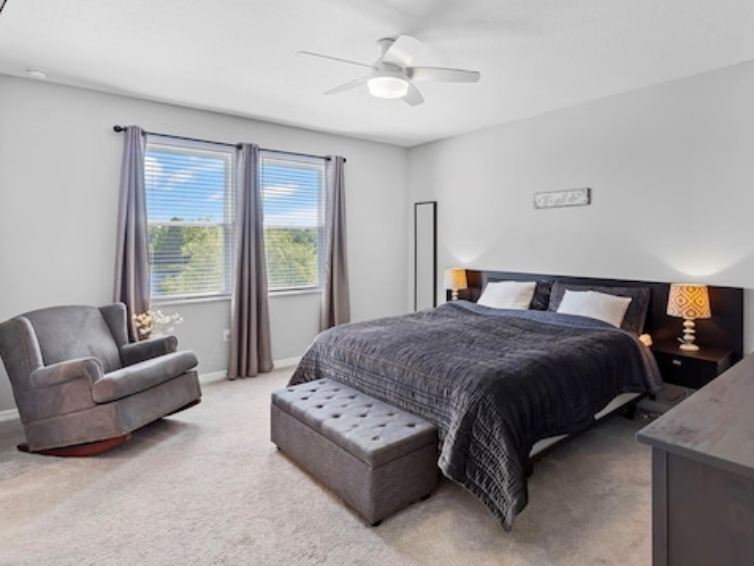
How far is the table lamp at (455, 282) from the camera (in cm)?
537.5
